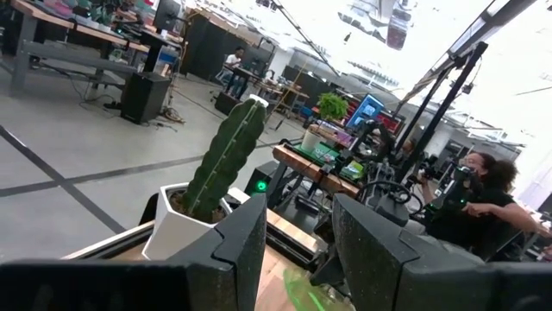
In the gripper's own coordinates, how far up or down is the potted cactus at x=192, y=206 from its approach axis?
0.189 meters down
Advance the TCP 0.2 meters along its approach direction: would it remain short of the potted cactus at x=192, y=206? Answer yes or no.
Yes
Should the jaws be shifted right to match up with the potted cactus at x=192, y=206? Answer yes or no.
No
